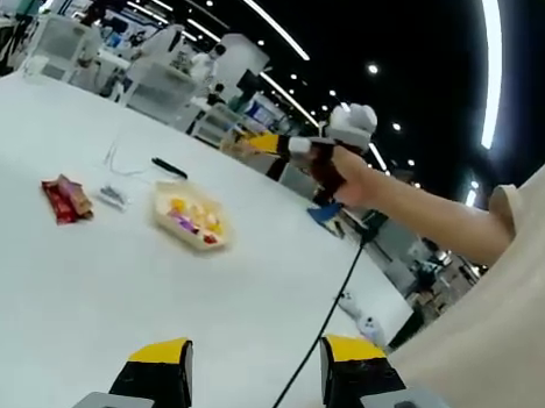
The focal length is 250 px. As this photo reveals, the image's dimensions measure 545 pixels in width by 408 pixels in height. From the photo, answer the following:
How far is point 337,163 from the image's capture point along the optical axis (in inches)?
14.55

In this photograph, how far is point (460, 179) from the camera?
3998mm

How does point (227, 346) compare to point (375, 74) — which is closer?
point (227, 346)

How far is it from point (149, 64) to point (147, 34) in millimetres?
4650

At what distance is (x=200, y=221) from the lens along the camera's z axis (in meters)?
0.53

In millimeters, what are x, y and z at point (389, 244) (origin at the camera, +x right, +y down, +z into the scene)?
(2840, 927, 5443)

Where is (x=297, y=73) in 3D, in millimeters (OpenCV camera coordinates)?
(613, -2964, 5055)

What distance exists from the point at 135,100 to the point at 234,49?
4.22 m

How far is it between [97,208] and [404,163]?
6.08 m

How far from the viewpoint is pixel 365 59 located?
11.229 feet

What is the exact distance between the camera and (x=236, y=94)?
158.30 inches

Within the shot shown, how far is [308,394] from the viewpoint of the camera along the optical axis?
31.7 centimetres

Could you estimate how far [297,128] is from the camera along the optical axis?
541.7 centimetres

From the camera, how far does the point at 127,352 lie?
202 mm

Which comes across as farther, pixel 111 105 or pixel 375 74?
pixel 375 74

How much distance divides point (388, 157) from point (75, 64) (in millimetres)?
5948

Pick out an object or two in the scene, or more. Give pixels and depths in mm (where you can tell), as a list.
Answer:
- container (188,216): 504 mm
- big white table (14,288)

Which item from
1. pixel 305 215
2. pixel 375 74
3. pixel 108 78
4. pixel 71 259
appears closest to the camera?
pixel 71 259
